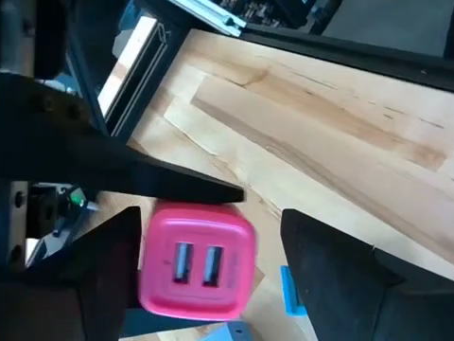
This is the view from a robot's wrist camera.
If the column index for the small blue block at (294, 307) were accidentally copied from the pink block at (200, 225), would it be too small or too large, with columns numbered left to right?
too small

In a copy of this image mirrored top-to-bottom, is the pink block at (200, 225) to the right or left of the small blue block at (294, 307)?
left

